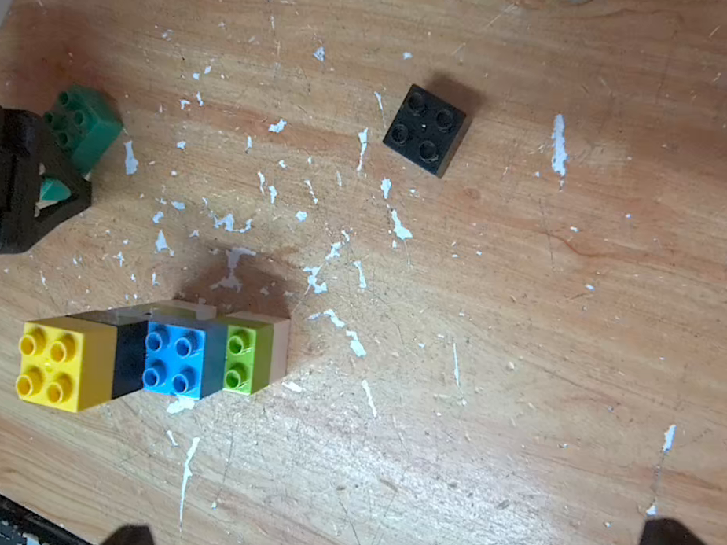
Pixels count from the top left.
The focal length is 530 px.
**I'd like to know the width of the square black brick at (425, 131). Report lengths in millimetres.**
roughly 34 mm

